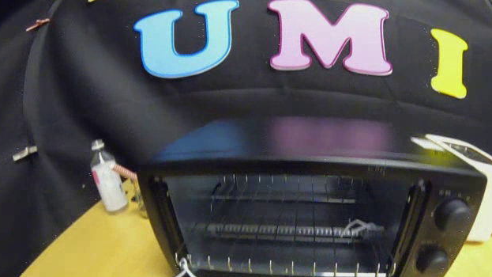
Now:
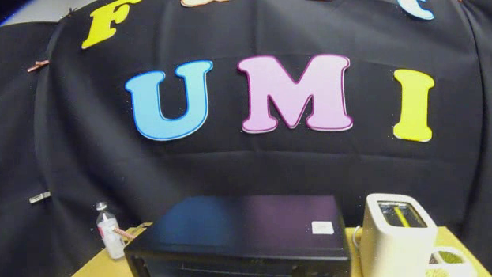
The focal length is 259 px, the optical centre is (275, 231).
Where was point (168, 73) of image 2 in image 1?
[186, 12]
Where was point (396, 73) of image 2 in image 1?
[433, 31]
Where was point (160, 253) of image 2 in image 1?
[204, 164]
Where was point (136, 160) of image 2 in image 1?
[140, 100]
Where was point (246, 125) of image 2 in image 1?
[275, 61]
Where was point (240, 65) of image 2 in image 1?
[271, 5]
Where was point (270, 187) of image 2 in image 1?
hidden
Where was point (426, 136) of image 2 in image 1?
[461, 93]
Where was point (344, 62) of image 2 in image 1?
[383, 13]
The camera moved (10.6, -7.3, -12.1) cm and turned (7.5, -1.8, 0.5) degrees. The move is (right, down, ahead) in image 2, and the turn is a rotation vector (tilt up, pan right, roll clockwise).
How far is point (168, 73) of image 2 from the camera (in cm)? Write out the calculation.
In image 1: (186, 12)
Lens distortion: too large to triangulate
Depth ≈ 65.6 cm
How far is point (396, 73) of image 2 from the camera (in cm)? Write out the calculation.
In image 1: (433, 31)
Lens distortion: too large to triangulate
Depth ≈ 63.1 cm
